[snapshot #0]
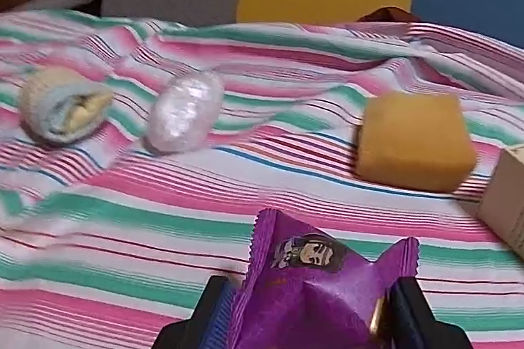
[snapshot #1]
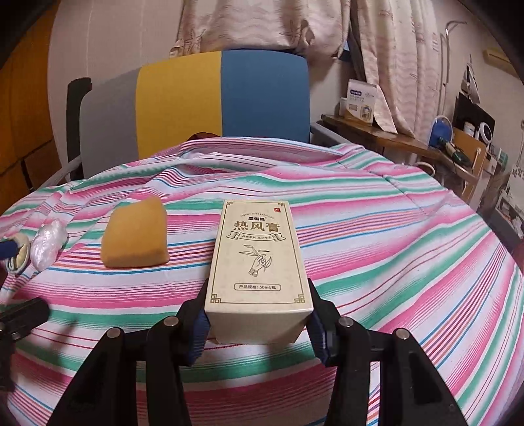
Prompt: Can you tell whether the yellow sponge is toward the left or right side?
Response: Left

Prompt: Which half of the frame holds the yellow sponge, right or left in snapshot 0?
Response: Right

